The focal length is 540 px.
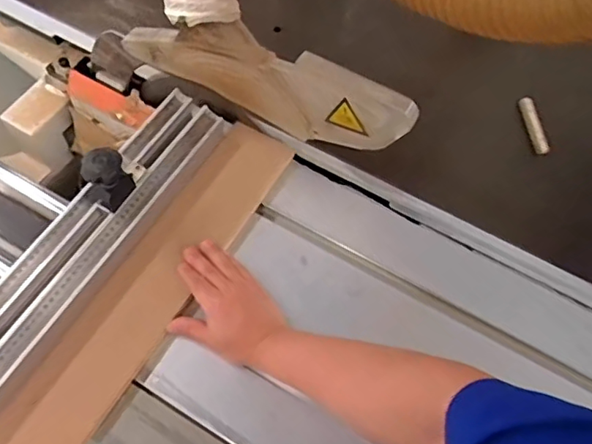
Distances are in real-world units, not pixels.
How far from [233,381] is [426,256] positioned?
0.304m

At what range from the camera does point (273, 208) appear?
0.775 metres

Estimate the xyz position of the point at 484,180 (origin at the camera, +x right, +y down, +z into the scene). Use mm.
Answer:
(303, -67, 888)

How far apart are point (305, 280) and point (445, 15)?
355 mm

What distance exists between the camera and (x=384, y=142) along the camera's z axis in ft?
2.182

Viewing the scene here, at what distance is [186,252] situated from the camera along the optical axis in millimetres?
695

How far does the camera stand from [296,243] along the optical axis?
73.7 centimetres

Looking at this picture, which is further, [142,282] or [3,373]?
[142,282]

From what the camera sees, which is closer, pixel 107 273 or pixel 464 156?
pixel 107 273

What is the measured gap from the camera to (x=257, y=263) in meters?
0.722

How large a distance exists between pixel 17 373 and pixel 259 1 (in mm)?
785

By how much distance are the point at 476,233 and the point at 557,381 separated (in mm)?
209

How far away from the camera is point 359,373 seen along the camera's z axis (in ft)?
1.674

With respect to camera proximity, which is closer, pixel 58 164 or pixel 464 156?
pixel 464 156

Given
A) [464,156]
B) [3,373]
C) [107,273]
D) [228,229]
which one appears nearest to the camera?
[3,373]

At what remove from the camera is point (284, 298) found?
71.4cm

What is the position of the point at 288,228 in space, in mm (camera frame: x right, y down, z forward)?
(-10, 9, 756)

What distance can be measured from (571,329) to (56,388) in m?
0.629

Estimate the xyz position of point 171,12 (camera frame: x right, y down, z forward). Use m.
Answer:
(-0.147, -0.248, 0.641)

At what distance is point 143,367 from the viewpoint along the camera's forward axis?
25.62 inches

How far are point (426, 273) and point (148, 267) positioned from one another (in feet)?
1.191

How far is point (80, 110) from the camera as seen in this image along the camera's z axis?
969 millimetres

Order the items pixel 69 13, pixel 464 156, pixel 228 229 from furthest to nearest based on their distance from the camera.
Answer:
pixel 69 13, pixel 464 156, pixel 228 229
